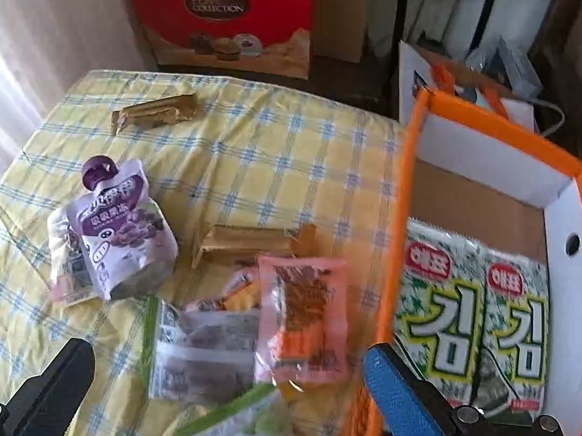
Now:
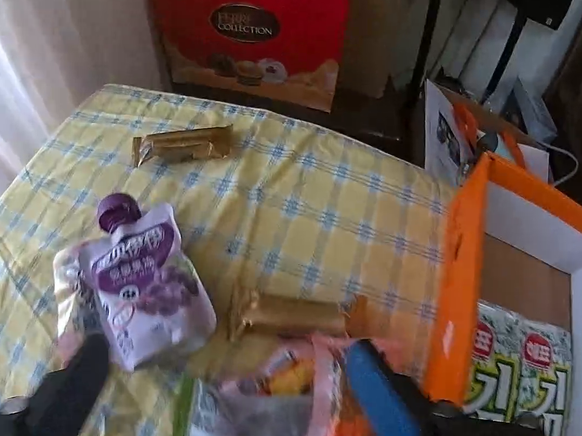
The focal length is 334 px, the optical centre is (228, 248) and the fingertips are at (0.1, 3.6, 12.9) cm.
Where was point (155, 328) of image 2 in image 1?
[125, 257]
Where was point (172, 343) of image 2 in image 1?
[139, 268]
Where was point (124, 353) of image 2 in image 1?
[101, 282]
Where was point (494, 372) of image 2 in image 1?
[454, 296]
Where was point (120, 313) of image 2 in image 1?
[98, 250]
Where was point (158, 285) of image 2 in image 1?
[129, 224]
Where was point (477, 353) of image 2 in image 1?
[433, 276]
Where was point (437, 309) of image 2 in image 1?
[391, 237]
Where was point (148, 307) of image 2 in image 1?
[120, 242]
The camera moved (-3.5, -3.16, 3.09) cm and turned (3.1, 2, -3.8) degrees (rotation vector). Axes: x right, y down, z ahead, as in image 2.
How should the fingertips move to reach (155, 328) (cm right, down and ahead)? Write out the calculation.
Match in image 1: (125, 257)
Lens distortion: small
With the camera's turn undone = (125, 257) rotated by (-3.1, -2, 3.8) degrees = (111, 268)
Parallax in y = 268 - 328 = -60 px
Pixels from centre = 268 - 248 = 20 px
Depth = (focal length × move down - pixels from centre × move ahead) / parallax = (334 × (-3.16) - 20 × 3.09) / (-60) = (-1055.44 - 61.8) / (-60) = -1117.24 / (-60) = 18.6 cm
Right of the camera ≈ -4.3 cm
Down from the camera ≈ 4.7 cm
Offset = (right, down, depth) - fingertips = (-4.3, 4.7, 18.6) - (0.1, 3.6, 12.9) = (-4.4, 1.1, 5.7) cm
Between the fingers? no
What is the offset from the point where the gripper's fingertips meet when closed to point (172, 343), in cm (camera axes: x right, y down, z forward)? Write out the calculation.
Match in image 1: (139, 268)
Lens distortion: small
With the camera's turn undone = (139, 268) rotated by (-3.1, -2, 3.8) degrees = (124, 280)
Parallax in y = 280 - 343 = -63 px
Pixels from centre = 280 - 248 = 32 px
Depth = (focal length × move down - pixels from centre × move ahead) / parallax = (334 × (-3.16) - 32 × 3.09) / (-63) = (-1055.44 - 98.88) / (-63) = -1154.32 / (-63) = 18.3 cm
Right of the camera ≈ -3.3 cm
Down from the camera ≈ 5.5 cm
Offset = (right, down, depth) - fingertips = (-3.3, 5.5, 18.3) - (0.1, 3.6, 12.9) = (-3.4, 1.9, 5.4) cm
Between the fingers? no
